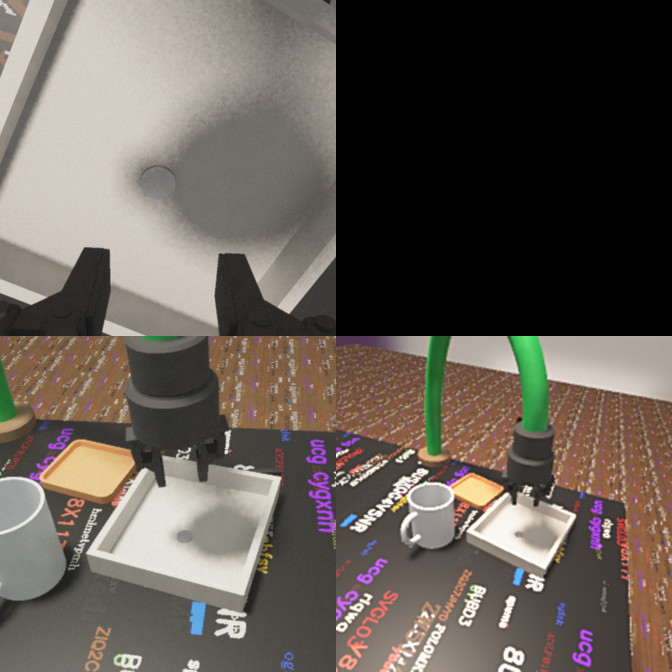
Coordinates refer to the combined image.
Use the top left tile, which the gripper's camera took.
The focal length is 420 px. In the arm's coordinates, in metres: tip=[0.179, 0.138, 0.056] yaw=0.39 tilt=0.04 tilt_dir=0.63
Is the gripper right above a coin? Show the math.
Coin: pixel (157, 182)
Spot straight below the gripper: (160, 173)
Error right in the image ≈ -0.002 m
Error up in the image ≈ -0.005 m
Image right, in the arm's axes = (cos(yaw), sin(yaw)) = (cos(0.39), sin(0.39)) = (0.925, 0.380)
Image up, in the arm's axes = (-sin(yaw), cos(yaw)) = (-0.380, 0.925)
Move = error right * image right + error up * image up = -0.002 * (0.925, 0.380) + (-0.005) * (-0.380, 0.925) = (0.000, -0.005) m
New position = tip + move = (0.179, 0.138) + (0.000, -0.005) = (0.179, 0.133) m
Length of the move = sqrt(0.000^2 + (-0.005)^2) = 0.005 m
Lined up (within 0.02 m)? 0.005 < 0.02, so yes
